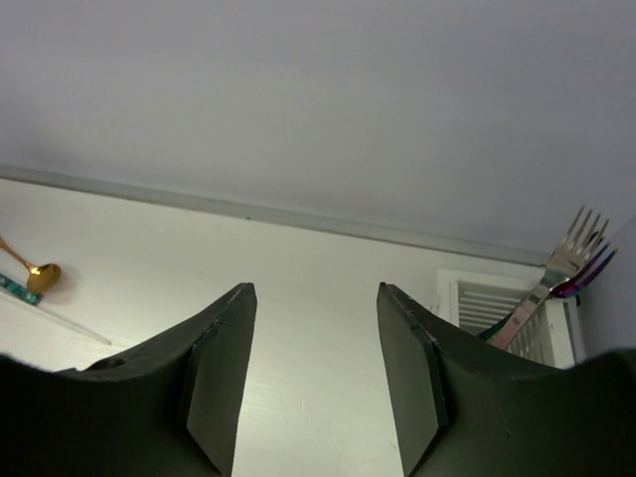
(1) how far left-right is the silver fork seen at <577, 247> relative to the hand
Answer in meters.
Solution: Right by 0.208 m
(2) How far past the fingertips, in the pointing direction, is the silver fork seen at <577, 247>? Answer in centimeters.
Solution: 11.4 cm
